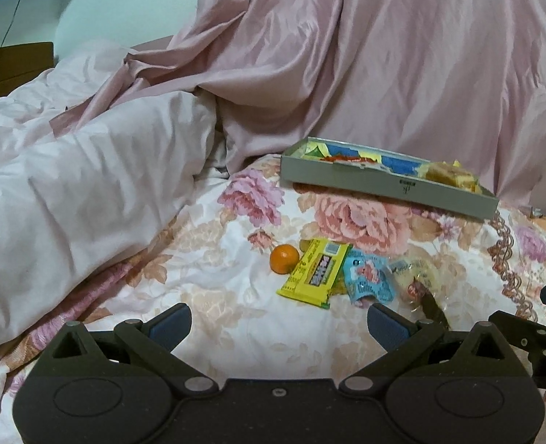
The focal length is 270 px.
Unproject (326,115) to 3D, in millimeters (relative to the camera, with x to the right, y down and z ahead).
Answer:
(130, -267, 636)

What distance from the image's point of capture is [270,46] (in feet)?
1.65

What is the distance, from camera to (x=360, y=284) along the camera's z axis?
0.926ft

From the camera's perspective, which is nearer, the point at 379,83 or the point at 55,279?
the point at 55,279

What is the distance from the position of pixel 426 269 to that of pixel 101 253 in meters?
0.37

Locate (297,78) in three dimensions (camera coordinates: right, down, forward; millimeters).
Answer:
(45, -279, 476)

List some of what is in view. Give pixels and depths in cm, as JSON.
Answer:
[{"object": "floral bed", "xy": [211, 244], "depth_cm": 36.1}]

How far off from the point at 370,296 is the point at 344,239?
0.11 meters

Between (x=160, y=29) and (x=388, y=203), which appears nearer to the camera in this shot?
(x=388, y=203)

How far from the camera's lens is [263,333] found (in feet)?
0.75

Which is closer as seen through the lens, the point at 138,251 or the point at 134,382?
the point at 134,382

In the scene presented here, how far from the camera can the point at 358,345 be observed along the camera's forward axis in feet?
0.75

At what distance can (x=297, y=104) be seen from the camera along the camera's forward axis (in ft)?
1.69

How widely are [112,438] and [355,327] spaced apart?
0.25m

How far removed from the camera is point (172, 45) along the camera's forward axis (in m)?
0.49

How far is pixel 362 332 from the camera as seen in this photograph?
243 millimetres

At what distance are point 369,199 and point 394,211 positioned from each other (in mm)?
42

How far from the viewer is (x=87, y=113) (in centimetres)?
33.6
